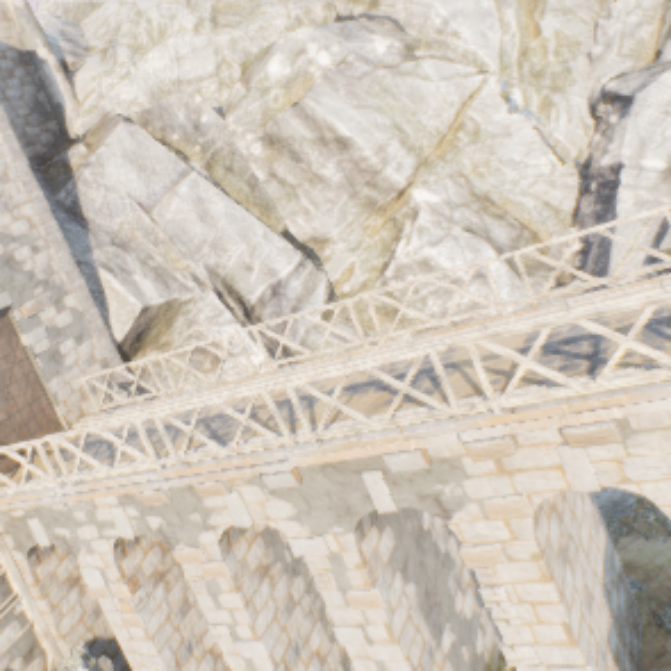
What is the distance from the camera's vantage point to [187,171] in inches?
1040

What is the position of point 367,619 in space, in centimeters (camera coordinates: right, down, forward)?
(44, 503, 1384)

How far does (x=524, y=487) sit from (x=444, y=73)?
20.3m

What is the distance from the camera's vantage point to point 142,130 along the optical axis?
26.2 meters

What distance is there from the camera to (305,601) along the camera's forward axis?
16842 millimetres

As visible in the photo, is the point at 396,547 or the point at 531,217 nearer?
the point at 396,547

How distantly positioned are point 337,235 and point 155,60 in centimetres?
1029

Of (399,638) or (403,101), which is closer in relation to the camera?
(399,638)

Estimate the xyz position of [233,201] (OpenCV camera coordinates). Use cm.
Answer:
(-391, -508, 2668)

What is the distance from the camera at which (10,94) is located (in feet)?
80.2

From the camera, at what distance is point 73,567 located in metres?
18.5

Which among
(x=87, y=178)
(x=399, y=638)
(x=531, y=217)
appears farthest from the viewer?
(x=531, y=217)

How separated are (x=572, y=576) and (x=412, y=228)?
52.0 feet

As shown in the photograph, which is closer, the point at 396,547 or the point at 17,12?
the point at 396,547

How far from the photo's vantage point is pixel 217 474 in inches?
528

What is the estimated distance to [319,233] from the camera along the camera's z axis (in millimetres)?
27831

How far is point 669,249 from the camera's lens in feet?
73.0

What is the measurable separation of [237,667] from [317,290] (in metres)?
14.2

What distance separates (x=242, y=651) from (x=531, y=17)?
25.7 meters

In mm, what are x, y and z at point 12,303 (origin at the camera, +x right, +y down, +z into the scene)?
(-9035, -889, 19109)

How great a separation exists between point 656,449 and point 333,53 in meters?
22.2

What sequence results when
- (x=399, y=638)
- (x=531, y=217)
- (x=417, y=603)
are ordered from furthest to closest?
(x=531, y=217) > (x=417, y=603) > (x=399, y=638)

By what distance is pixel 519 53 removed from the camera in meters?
28.7
